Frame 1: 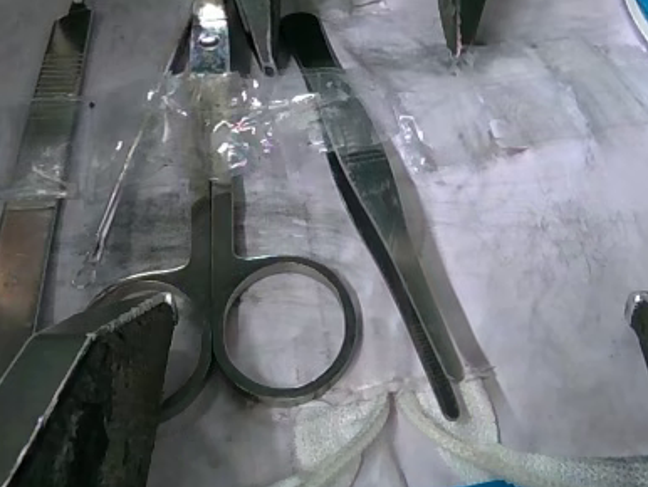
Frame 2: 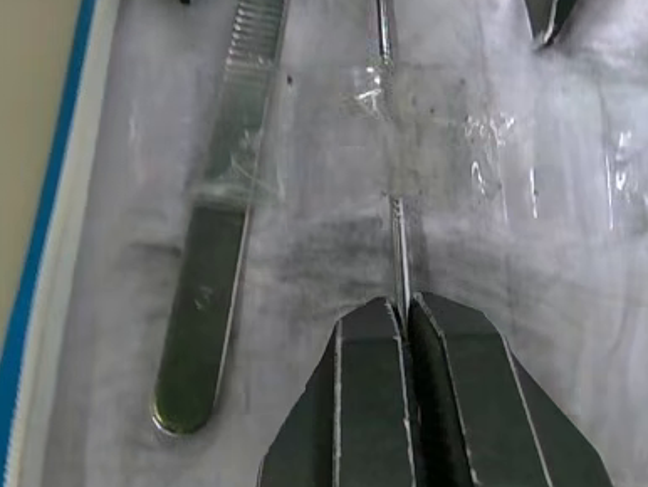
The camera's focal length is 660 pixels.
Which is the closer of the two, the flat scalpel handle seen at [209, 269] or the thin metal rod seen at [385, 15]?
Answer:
the flat scalpel handle
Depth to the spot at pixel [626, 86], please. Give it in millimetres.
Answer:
approx. 131 mm
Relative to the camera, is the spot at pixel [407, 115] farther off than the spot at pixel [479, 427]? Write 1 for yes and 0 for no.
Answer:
1
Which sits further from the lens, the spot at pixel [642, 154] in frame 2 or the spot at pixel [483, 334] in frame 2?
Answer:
the spot at pixel [642, 154] in frame 2
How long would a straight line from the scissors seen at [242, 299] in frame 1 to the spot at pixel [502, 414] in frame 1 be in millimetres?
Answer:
approx. 45 mm
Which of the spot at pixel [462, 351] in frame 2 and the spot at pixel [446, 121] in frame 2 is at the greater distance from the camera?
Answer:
the spot at pixel [446, 121] in frame 2
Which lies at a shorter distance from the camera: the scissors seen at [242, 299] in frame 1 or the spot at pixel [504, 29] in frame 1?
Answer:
the scissors seen at [242, 299] in frame 1
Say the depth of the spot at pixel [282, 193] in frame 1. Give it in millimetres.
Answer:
approx. 122 mm
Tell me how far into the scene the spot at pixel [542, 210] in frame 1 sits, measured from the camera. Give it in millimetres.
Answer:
approx. 118 mm
